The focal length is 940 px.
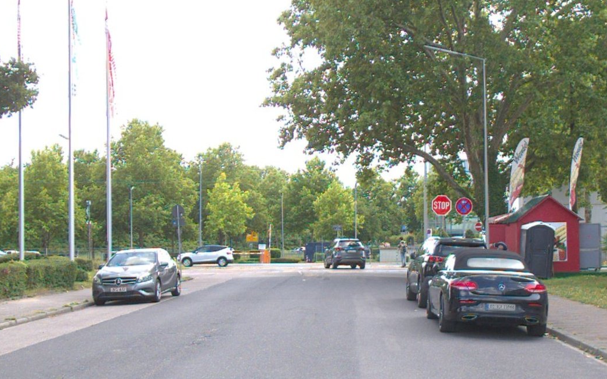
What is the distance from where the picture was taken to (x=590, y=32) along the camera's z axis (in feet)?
127

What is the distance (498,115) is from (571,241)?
9.97 meters

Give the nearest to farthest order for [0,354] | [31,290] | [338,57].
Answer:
1. [0,354]
2. [31,290]
3. [338,57]

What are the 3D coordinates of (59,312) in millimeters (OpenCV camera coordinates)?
(-5879, 2821, 22501)

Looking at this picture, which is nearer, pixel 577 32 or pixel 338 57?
pixel 577 32

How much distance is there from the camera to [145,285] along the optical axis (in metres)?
25.2

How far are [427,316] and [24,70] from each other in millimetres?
20106

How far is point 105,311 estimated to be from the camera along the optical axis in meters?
22.3

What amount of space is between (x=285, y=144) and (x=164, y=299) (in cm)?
2241

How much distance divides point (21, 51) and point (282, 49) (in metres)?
14.1

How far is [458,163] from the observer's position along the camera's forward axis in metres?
48.8

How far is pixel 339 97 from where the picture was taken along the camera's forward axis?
44.1 meters

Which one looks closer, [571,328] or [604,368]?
[604,368]

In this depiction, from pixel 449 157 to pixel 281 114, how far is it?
8.97 m

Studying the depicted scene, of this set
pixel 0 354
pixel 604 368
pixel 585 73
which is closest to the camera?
pixel 604 368

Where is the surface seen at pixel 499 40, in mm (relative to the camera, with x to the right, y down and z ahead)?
(9396, -6819, 45302)

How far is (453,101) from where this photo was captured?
4426 cm

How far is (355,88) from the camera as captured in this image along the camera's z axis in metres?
40.8

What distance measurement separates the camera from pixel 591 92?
121 feet

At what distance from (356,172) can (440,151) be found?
474 centimetres

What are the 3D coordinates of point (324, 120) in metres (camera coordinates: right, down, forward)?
(1.06, -3.38, 48.74)

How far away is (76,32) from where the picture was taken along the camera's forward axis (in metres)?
37.7
